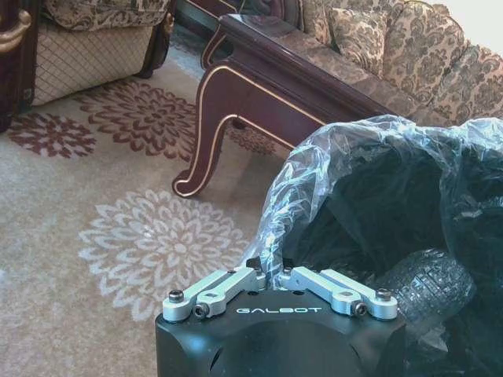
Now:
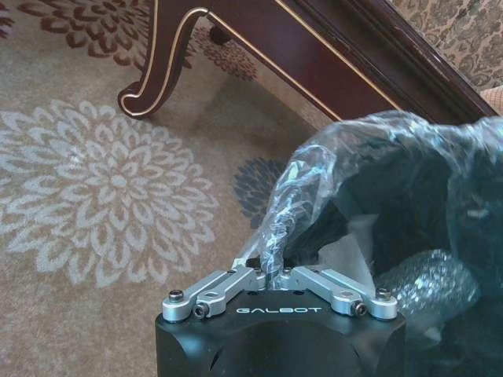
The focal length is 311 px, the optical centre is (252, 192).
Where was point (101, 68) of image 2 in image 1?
[156, 163]
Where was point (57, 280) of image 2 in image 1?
[147, 326]
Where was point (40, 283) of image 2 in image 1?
[137, 330]
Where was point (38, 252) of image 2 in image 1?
[132, 306]
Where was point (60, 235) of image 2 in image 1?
[145, 292]
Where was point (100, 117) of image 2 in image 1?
[161, 200]
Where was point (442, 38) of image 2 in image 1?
[434, 93]
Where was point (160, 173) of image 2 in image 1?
[210, 239]
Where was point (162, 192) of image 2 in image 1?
[213, 254]
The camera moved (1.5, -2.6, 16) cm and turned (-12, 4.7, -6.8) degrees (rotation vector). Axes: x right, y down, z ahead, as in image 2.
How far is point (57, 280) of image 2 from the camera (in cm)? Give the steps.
In image 1: (147, 326)
Lens distortion: small
Without the rotation = (147, 326) rotated by (12, -4.7, 6.8) degrees = (114, 243)
Disparity in x = 114 - 57 = 57 px
Pixels from centre = 114 - 252 = -138 px
Depth = (focal length · move right - pixels from centre · move ahead) / disparity = (311 · 1.5 - (-138) · 16) / 57 = (466.5 - (-2208)) / 57 = 2674.5 / 57 = 46.9 cm
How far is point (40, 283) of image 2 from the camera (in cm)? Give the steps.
In image 1: (137, 330)
Lens distortion: small
Without the rotation = (137, 330) rotated by (12, -4.7, 6.8) degrees = (104, 246)
Disparity in x = 104 - 40 = 64 px
Pixels from centre = 104 - 252 = -148 px
Depth = (focal length · move right - pixels from centre · move ahead) / disparity = (311 · 1.5 - (-148) · 16) / 64 = (466.5 - (-2368)) / 64 = 2834.5 / 64 = 44.3 cm
